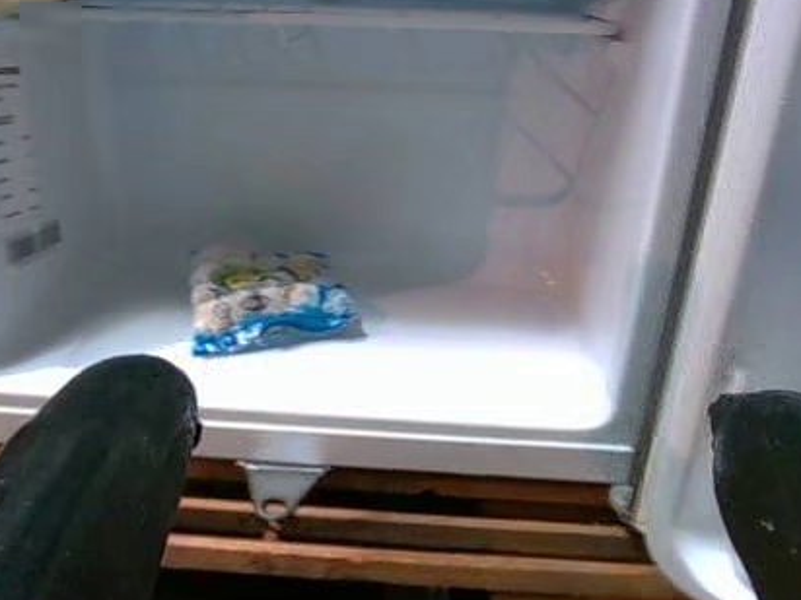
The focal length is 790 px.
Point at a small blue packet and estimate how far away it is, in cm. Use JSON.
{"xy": [271, 298], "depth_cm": 49.9}
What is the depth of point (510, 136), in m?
0.558
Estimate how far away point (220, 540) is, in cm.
41.4
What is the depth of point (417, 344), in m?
0.495
